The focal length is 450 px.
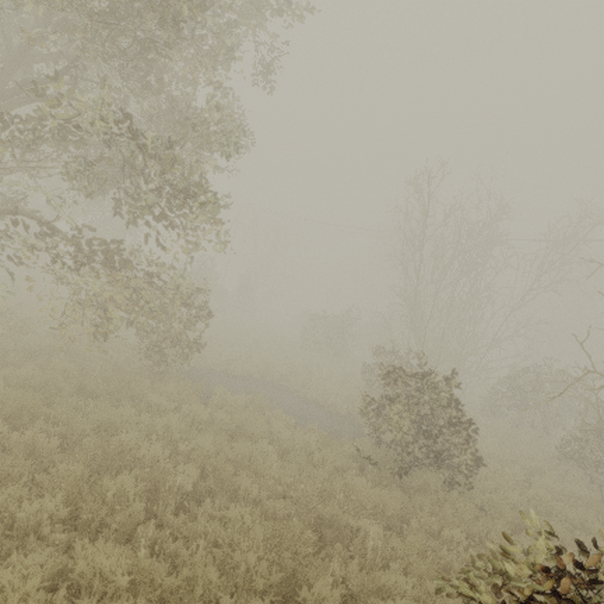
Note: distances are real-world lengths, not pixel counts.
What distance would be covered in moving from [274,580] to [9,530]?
2888 mm

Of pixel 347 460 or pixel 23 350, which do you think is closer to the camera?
pixel 347 460

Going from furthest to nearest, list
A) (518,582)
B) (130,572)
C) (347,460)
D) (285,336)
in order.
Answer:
(285,336) → (347,460) → (130,572) → (518,582)

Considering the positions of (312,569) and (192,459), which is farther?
(192,459)

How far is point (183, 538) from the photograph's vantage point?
5.74m

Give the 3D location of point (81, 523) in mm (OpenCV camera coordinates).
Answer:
(-2570, 2585, 5259)

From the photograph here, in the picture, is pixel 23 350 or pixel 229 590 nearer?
pixel 229 590

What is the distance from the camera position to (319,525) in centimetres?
714

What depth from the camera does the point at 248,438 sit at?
9438 mm

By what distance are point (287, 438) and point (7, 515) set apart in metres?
6.43

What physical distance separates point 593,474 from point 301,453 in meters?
6.09

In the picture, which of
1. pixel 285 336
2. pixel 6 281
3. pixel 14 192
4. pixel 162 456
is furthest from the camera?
pixel 285 336

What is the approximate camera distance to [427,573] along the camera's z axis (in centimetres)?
564

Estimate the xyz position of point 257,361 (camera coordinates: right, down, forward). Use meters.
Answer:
(-1.93, 2.59, 19.57)

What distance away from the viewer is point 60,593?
4.01 metres

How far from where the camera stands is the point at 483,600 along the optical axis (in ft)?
10.0

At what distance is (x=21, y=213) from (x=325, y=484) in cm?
851

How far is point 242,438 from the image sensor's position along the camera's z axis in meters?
9.32

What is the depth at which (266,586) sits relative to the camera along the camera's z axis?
480 cm

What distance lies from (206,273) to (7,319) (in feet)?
53.9

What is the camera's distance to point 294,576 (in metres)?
5.25

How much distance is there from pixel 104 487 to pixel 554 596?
482 cm
